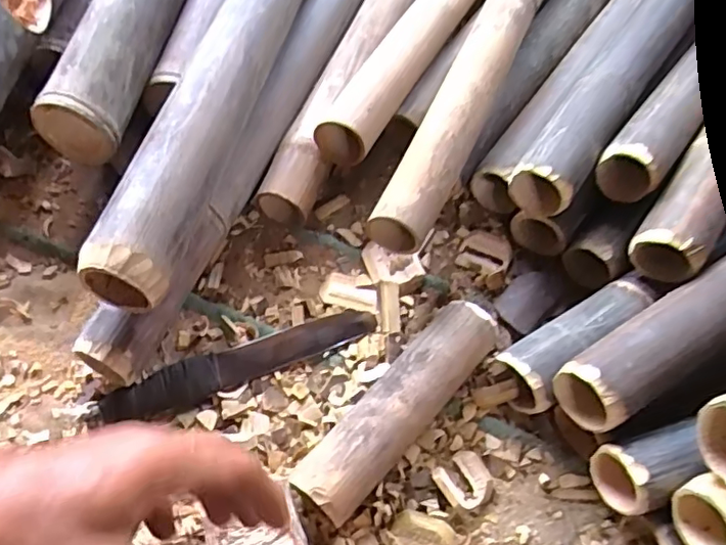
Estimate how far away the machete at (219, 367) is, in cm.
55.7
